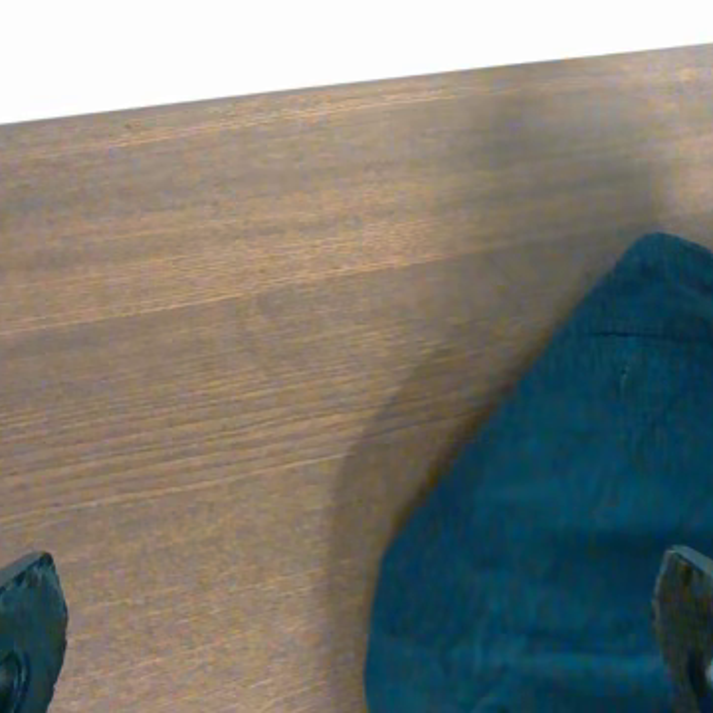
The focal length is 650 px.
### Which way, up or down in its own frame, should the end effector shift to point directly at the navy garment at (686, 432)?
Down.

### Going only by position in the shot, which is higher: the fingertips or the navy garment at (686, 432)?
The navy garment at (686, 432).

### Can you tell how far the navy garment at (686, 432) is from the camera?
Approx. 34.0 centimeters.

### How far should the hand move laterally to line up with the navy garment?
Right 17.1 centimeters.

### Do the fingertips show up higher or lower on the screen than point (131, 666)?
Higher.

